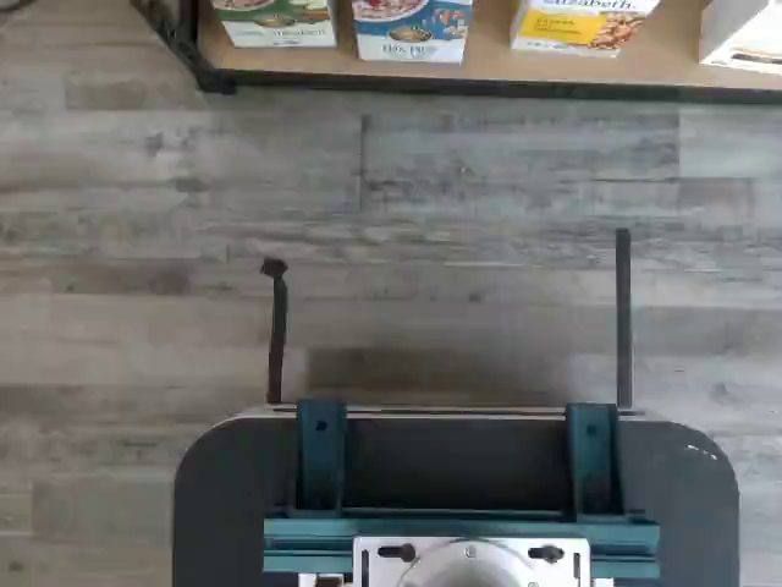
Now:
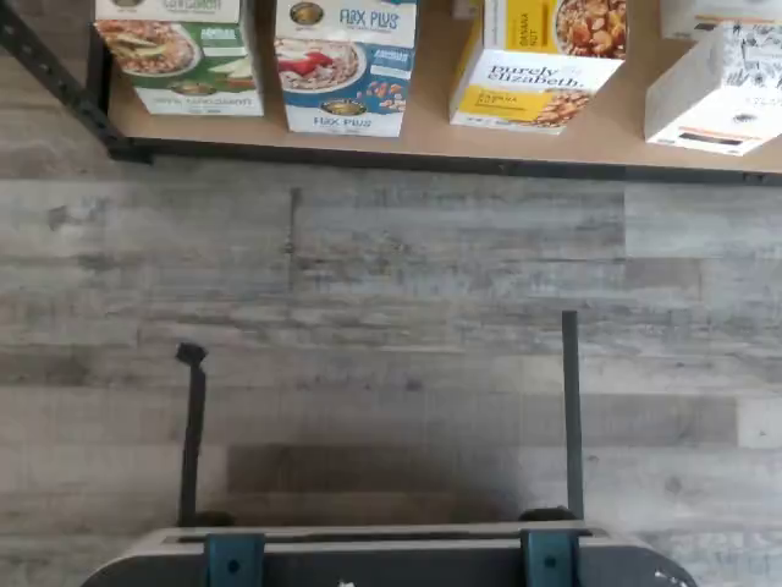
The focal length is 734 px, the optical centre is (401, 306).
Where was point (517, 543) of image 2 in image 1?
[562, 417]
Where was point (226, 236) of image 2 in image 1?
[303, 161]
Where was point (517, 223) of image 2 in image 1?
[574, 144]
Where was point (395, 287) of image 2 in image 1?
[457, 207]
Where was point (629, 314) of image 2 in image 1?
[681, 232]
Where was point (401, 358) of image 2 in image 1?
[462, 273]
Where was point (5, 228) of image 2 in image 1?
[109, 154]
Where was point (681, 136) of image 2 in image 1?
[733, 57]
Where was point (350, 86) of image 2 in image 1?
[415, 13]
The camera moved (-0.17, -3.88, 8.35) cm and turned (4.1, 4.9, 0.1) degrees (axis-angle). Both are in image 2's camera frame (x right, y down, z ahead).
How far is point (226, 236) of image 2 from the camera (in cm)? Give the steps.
Match in image 1: (303, 161)
Lens distortion: small
Corrected for the turn = (303, 161) rotated by (-4.1, -4.9, -0.1) degrees = (239, 213)
Disparity in y = 213 - 236 = -23 px
Pixels from centre = 213 - 306 = -93 px
Depth = (focal length * move down - pixels from centre * move ahead) / disparity = (734 * (-3.88) - (-93) * 8.35) / (-23) = (-2847.92 - (-776.55)) / (-23) = -2071.37 / (-23) = 90.1 cm
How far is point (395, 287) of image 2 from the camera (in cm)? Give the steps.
Match in image 1: (457, 207)
Lens distortion: small
Corrected for the turn = (457, 207) rotated by (-4.1, -4.9, -0.1) degrees = (394, 260)
Disparity in y = 260 - 287 = -27 px
Pixels from centre = 260 - 306 = -46 px
Depth = (focal length * move down - pixels from centre * move ahead) / disparity = (734 * (-3.88) - (-46) * 8.35) / (-27) = (-2847.92 - (-384.1)) / (-27) = -2463.82 / (-27) = 91.3 cm
